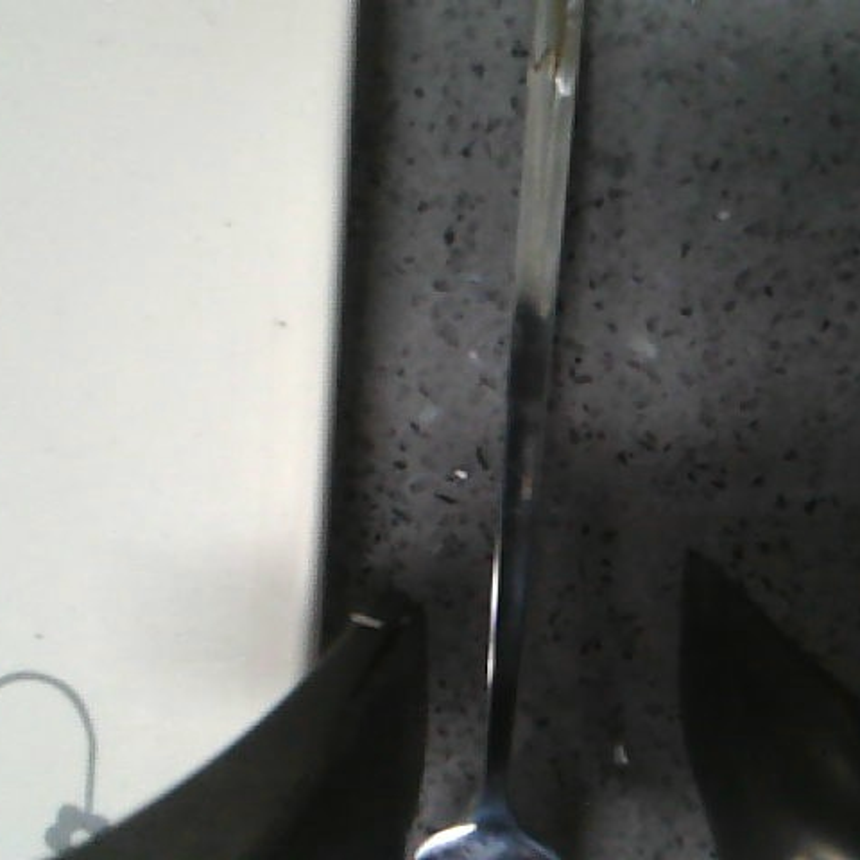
### What tool-frame translation puts the tip on the spoon at (488,834)?
Roughly 12 millimetres left, 47 millimetres down and 16 millimetres forward.

